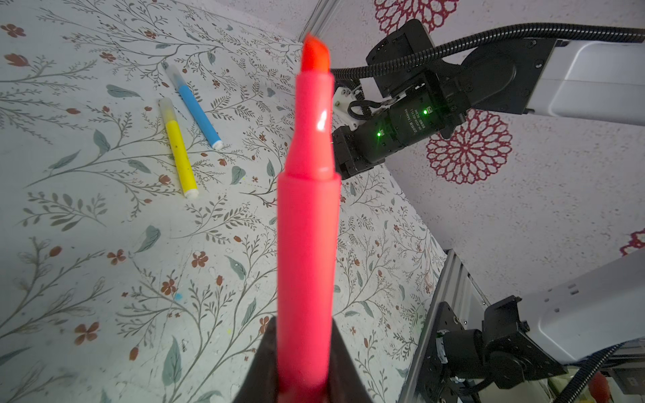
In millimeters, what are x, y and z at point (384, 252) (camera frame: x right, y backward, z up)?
(157, -437, -97)

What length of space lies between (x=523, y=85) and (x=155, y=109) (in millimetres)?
398

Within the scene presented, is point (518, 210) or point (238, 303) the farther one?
point (518, 210)

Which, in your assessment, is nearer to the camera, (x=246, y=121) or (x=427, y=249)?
(x=246, y=121)

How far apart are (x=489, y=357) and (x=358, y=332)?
18.8 centimetres

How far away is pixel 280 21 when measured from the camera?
0.637 metres

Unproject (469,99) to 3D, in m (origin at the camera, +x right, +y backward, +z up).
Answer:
(0.165, -0.223, 0.093)

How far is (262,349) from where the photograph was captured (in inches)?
2.85

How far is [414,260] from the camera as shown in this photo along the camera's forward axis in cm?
48.9

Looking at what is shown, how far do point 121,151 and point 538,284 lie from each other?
0.839 m

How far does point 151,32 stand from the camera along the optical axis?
347 mm

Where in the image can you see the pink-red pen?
(307, 226)

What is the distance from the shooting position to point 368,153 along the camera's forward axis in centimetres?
32.0

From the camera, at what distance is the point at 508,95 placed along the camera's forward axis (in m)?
0.213

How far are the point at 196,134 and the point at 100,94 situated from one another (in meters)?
0.103

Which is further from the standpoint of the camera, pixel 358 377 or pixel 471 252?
pixel 471 252

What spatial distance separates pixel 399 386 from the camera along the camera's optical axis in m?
0.313

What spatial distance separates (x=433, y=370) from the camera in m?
0.351
